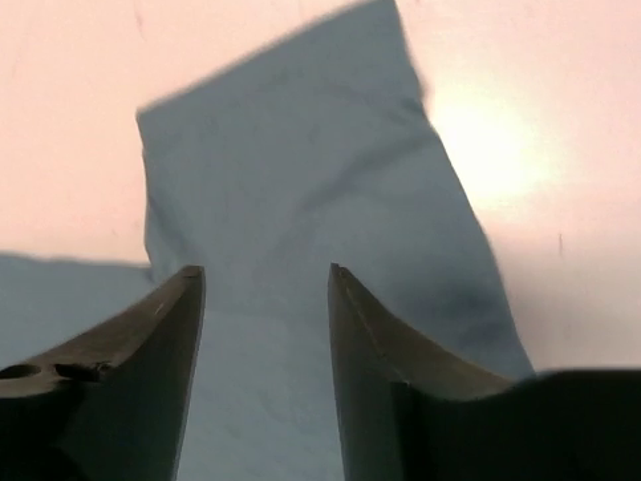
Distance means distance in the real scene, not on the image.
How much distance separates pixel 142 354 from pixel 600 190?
0.271 m

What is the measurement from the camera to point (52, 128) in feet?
1.244

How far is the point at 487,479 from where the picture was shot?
4.0 cm

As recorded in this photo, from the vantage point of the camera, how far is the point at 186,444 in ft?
1.169

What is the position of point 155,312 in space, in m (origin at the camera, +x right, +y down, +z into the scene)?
(-0.033, 0.014, 0.103)

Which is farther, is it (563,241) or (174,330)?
(563,241)

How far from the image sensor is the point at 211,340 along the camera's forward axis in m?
0.349

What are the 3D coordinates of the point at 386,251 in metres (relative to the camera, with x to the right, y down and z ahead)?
(0.039, 0.007, 0.315)

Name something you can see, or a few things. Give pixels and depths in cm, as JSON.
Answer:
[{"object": "sleeve", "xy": [300, 160], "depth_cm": 32.6}]

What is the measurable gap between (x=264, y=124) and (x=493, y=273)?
0.542 ft

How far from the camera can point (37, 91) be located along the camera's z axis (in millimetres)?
382

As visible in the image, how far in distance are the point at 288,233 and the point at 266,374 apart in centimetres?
9.3

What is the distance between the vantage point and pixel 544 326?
0.294 m

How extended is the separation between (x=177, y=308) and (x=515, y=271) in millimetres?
234

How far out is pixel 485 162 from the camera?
0.980 feet

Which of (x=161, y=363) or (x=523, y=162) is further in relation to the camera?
(x=523, y=162)

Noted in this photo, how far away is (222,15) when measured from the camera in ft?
1.111

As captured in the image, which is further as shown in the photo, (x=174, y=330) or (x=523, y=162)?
(x=523, y=162)
